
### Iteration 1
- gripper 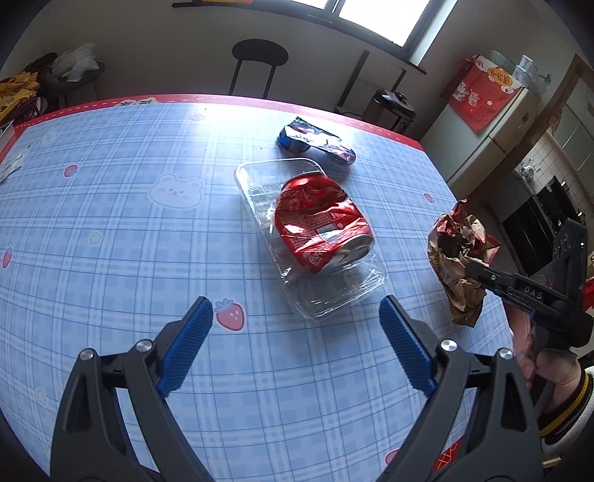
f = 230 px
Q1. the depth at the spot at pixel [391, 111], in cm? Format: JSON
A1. {"answer_cm": 100.4}


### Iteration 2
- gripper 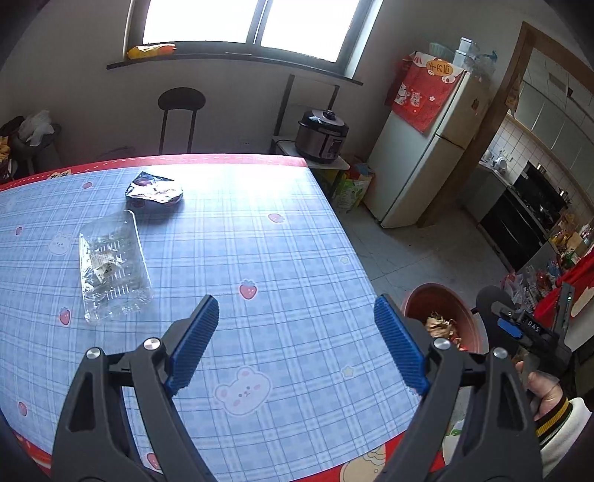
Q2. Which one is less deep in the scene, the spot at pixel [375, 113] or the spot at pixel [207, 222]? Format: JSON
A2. {"answer": "spot at pixel [207, 222]"}

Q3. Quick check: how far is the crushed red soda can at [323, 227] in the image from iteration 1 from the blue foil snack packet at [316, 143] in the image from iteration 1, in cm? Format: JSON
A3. {"answer_cm": 16.5}

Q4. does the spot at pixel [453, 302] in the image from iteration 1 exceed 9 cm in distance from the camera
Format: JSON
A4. {"answer": true}

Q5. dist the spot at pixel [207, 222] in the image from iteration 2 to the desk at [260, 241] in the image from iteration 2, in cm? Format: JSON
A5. {"answer_cm": 10.0}

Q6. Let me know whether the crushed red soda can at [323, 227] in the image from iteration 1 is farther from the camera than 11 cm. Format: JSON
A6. {"answer": true}

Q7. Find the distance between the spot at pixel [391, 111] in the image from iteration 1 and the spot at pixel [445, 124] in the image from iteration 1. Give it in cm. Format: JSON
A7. {"answer_cm": 71.3}

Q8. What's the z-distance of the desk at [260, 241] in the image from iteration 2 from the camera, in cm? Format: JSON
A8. {"answer_cm": 37.6}

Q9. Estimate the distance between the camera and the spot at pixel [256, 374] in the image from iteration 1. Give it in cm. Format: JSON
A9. {"answer_cm": 16.2}

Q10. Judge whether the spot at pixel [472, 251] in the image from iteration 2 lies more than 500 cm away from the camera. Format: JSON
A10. {"answer": false}

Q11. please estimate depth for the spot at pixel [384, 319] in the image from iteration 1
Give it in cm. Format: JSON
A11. {"answer_cm": 10.2}

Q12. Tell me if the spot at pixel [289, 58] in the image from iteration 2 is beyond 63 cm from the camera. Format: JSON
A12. {"answer": true}

